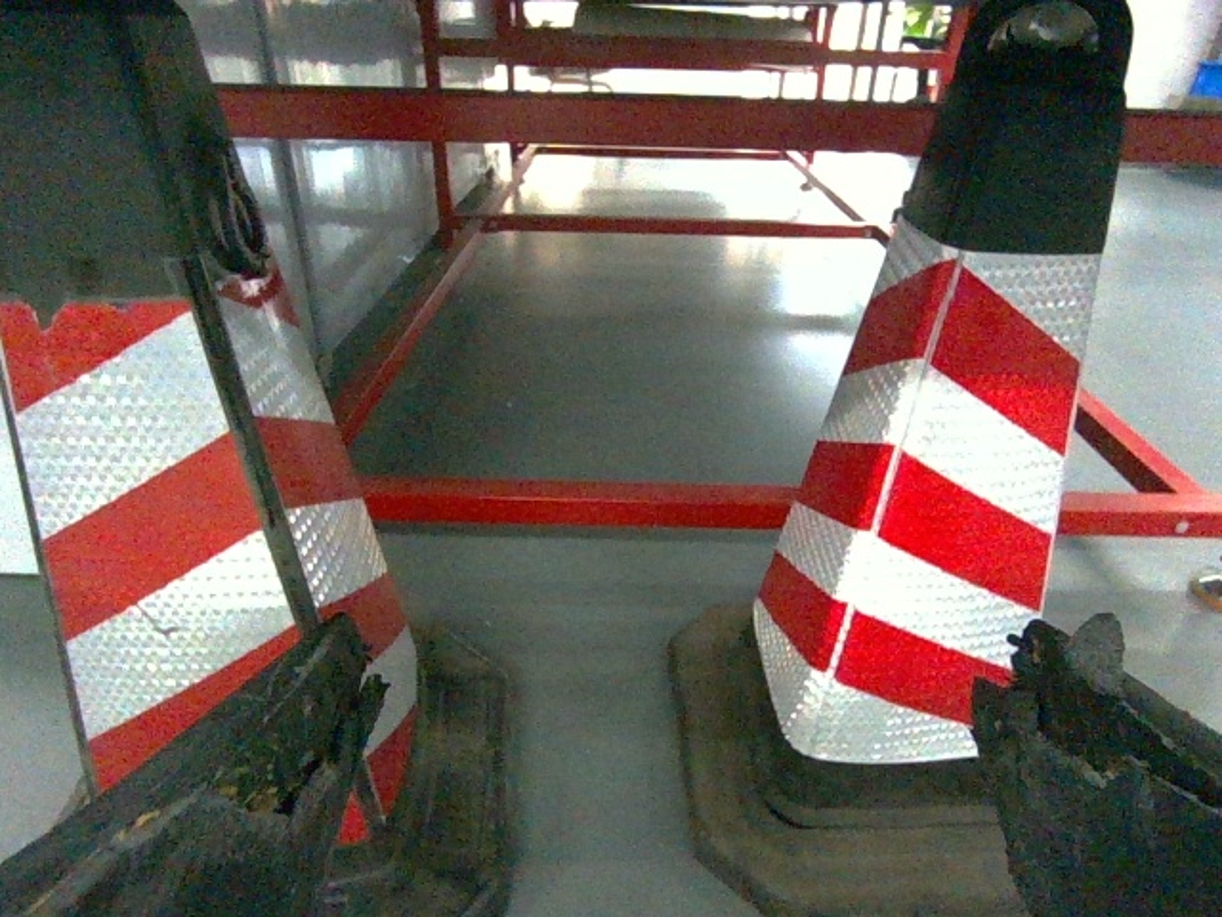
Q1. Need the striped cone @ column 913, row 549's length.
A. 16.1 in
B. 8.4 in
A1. A. 16.1 in

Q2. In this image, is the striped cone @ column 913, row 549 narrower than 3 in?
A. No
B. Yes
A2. A. No

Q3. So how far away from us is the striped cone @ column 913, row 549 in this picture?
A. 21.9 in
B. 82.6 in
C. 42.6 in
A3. A. 21.9 in

